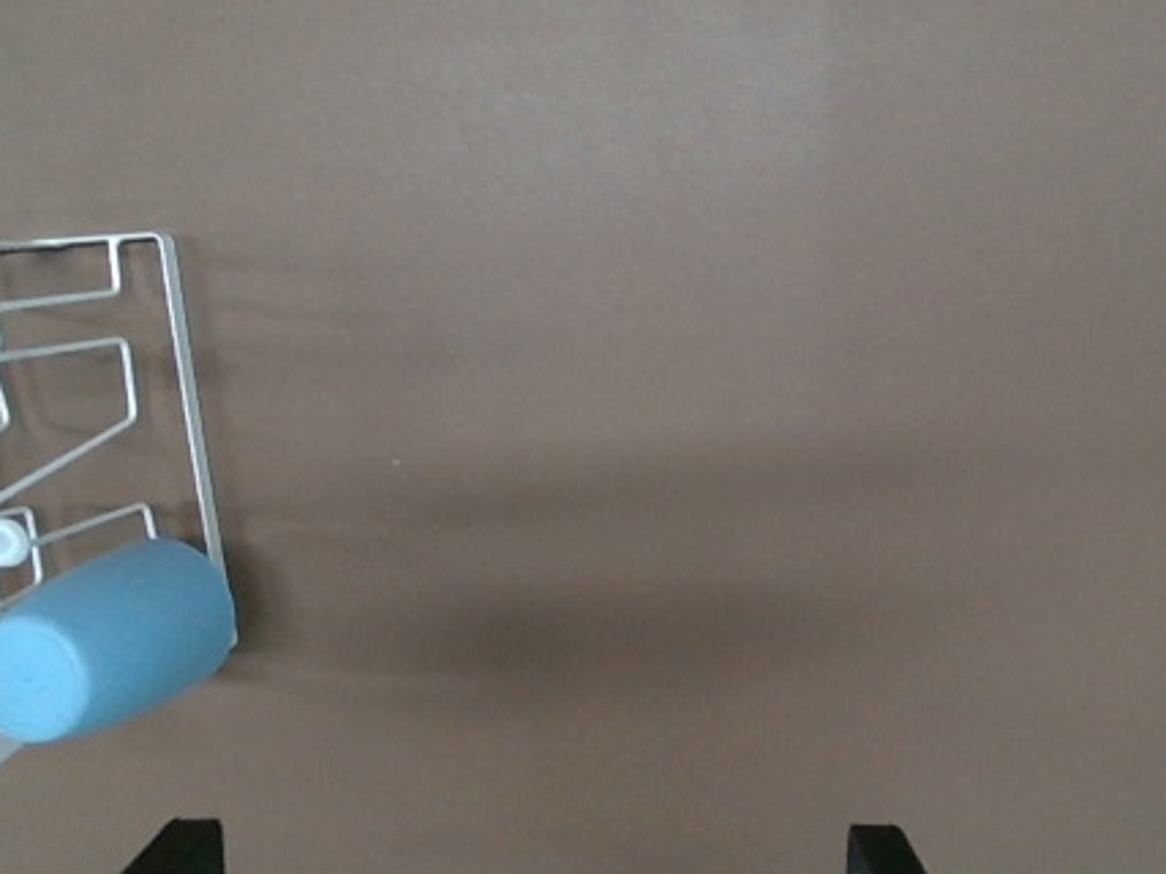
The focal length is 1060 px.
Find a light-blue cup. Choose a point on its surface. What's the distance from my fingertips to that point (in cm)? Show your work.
Where the fingertips would meet: pixel (541, 843), depth ≈ 16.4 cm
Light-blue cup: pixel (118, 635), depth ≈ 44.1 cm
Forward = object depth − fingertip depth = 44.1 − 16.4 = 27.7 cm
Right of the fingertips ≈ -19.5 cm
Down from the fingertips ≈ 1.8 cm
Total distance = √(forward² + right² + down²) = √(27.7² + (-19.5)² + 1.8²) = 33.9 cm
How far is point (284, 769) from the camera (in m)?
0.582
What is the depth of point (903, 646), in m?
0.551
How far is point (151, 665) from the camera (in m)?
0.457
